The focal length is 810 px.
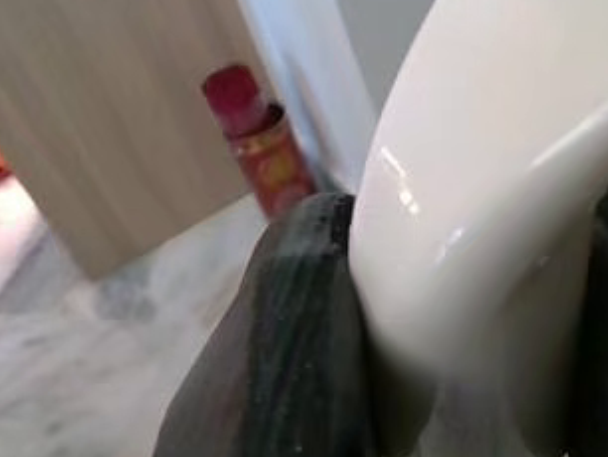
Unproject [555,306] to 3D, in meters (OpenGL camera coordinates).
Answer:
(0.020, -0.006, -0.065)

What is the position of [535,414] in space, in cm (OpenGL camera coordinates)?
(2.1, -1.7, -7.4)

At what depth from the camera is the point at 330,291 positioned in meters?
0.07

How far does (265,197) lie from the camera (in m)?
1.26

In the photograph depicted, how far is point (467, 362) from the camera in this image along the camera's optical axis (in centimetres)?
6.5

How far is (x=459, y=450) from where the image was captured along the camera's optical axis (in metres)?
0.08

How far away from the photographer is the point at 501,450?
77mm

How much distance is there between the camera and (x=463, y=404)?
7.0 centimetres

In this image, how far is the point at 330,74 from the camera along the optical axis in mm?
1055

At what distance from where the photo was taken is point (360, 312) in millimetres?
71

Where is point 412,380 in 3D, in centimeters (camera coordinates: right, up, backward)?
(0.9, -1.3, -6.9)

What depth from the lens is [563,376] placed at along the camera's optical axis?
7.1 centimetres
